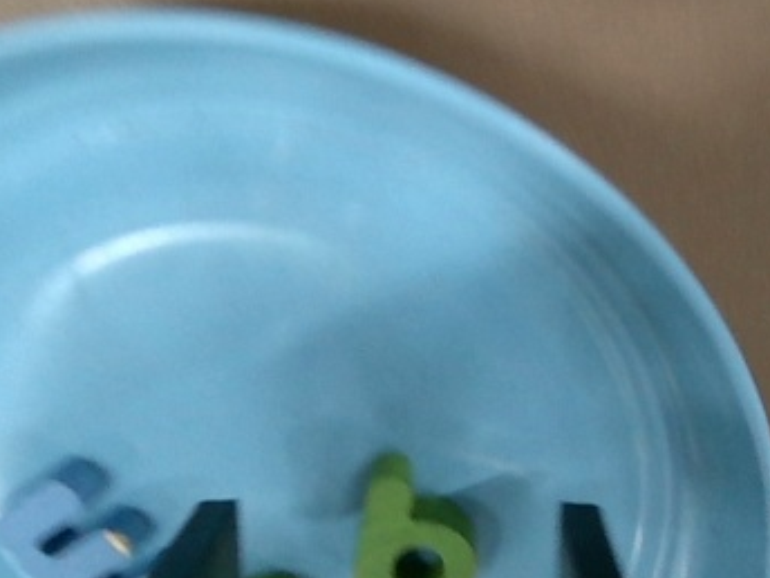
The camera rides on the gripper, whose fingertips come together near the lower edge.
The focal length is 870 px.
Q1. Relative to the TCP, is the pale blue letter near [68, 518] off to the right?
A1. No

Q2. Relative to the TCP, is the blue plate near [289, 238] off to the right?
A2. No

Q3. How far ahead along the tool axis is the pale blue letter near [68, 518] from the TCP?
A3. 1.1 cm forward.

